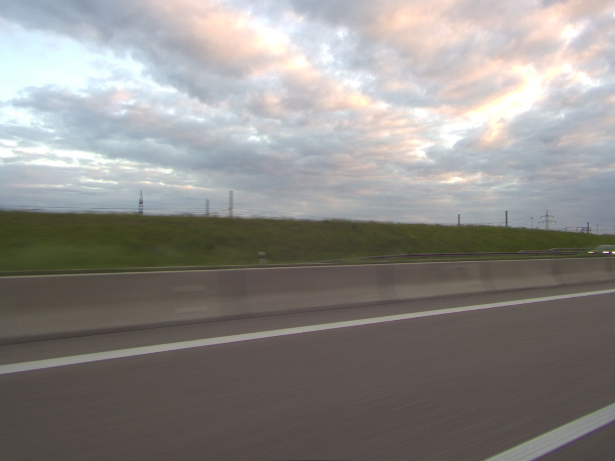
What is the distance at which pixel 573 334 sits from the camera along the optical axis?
6.16 meters

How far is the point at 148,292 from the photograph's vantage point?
6.03 metres

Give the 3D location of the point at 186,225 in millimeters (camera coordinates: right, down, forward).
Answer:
(-9678, -357, 30650)

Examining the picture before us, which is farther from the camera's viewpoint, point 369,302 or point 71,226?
point 71,226

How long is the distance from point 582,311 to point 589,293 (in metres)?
3.66

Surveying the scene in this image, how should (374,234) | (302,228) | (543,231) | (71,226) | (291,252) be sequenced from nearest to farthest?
1. (71,226)
2. (291,252)
3. (302,228)
4. (374,234)
5. (543,231)

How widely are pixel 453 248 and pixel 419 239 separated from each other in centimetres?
419

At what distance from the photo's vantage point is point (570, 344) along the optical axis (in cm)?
549

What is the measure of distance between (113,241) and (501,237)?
45589mm

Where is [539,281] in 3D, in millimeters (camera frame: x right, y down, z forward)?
(7070, 1477, 11346)

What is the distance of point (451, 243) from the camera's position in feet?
141

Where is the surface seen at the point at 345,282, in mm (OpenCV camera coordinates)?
(800, 1035, 7860)

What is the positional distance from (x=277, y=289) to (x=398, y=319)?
7.57ft

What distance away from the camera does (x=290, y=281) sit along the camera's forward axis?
7.27 metres

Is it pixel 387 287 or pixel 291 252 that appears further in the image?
pixel 291 252

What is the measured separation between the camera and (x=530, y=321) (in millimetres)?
7367

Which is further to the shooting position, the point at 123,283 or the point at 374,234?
the point at 374,234

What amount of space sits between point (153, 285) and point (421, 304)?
5.65 m

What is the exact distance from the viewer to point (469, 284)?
9.74m

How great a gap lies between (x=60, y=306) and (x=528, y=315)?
8.39 metres

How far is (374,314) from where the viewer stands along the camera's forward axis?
7.50 m

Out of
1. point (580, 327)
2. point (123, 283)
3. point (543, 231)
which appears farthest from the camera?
point (543, 231)

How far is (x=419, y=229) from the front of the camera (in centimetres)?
4397
